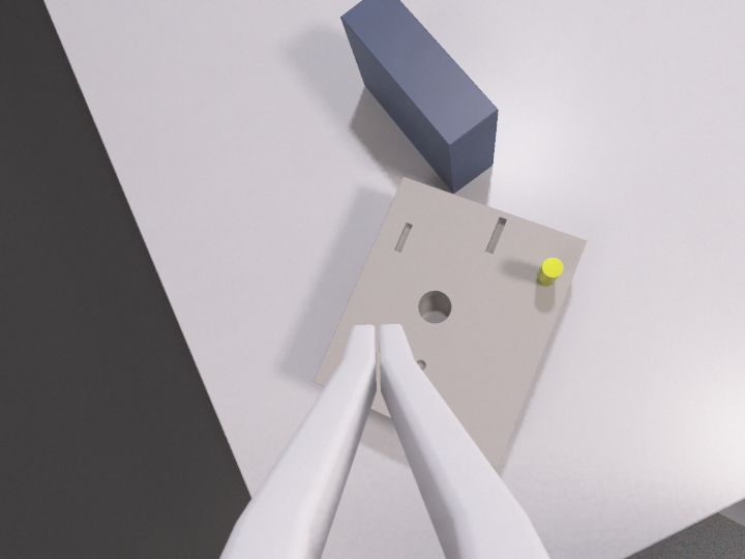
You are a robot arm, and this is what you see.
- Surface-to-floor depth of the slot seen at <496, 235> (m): 0.007
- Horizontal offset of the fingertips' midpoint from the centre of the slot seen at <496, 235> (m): 0.123
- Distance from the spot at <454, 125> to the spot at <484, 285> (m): 0.132
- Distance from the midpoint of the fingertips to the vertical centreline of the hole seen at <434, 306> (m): 0.053
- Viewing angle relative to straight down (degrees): 15
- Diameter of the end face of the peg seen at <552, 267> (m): 0.015
